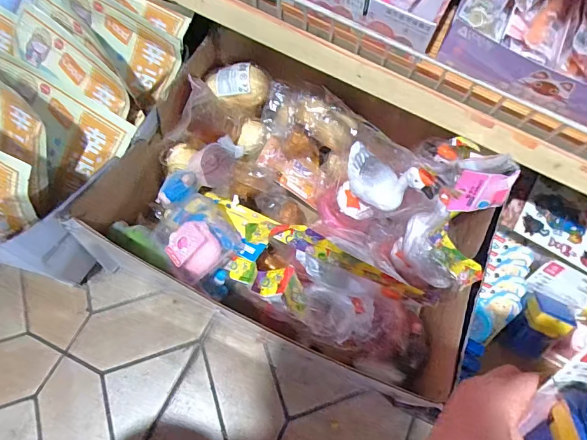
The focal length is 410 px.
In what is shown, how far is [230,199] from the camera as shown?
54.4cm

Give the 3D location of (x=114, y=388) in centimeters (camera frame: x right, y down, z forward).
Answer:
(-22.9, 21.5, 52.2)

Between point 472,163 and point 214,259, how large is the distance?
0.981ft

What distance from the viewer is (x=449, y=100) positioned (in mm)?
414

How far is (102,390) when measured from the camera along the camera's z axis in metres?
0.52

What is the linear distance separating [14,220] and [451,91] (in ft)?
1.47

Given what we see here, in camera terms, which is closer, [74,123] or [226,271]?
[74,123]

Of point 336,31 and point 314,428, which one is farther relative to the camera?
point 314,428

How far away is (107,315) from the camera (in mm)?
549

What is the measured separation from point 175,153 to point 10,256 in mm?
221

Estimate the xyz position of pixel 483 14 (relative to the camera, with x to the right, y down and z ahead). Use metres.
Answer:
(0.182, -0.197, 0.392)

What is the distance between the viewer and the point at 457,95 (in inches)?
16.15

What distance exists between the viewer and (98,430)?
1.663 feet

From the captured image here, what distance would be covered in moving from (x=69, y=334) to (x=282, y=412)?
0.966ft

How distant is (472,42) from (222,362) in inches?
18.30

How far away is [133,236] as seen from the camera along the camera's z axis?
491 mm

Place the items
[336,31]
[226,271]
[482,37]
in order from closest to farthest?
[482,37], [336,31], [226,271]

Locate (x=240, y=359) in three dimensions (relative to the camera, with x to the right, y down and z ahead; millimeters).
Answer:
(-71, 185, 542)

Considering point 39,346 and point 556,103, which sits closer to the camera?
point 556,103

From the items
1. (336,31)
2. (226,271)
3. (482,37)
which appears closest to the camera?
(482,37)

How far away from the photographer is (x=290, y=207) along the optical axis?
0.56 m

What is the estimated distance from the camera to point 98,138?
0.46 meters
